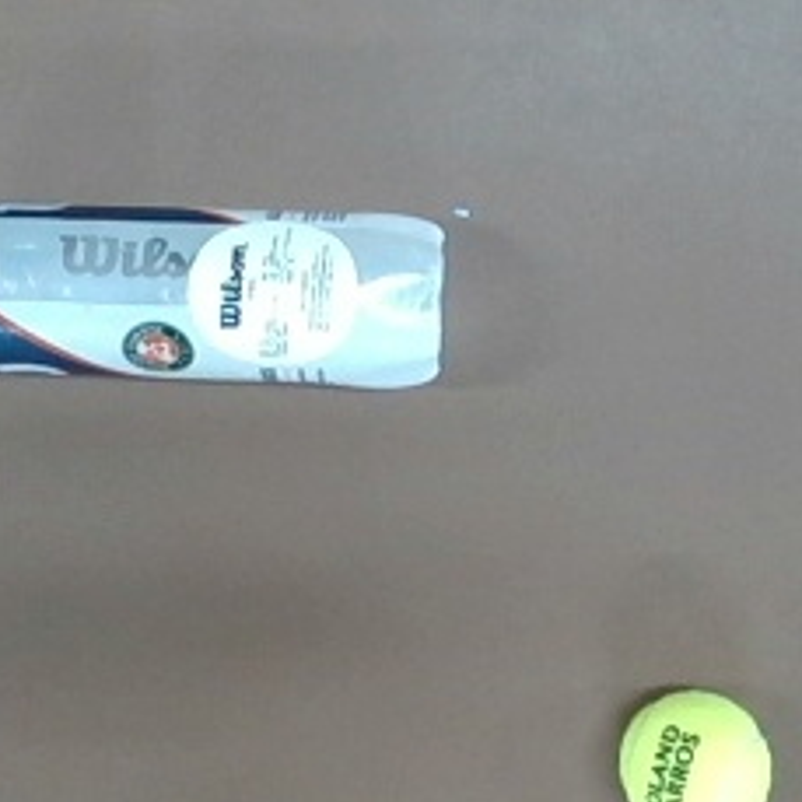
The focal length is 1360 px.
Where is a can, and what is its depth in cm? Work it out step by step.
Pixel: (47, 292)
Opposite edges: (185, 381), (191, 209)
Span in pixels = √((191 - 185)² + (381 - 209)²) = 172 px
Physical span ≈ 7.2 cm
Depth = focal length × physical span / span in pixels = 1360 × 7.2 / 172 = 56.9 cm
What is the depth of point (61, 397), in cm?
64.0
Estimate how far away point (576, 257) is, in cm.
62.1
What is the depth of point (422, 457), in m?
0.64
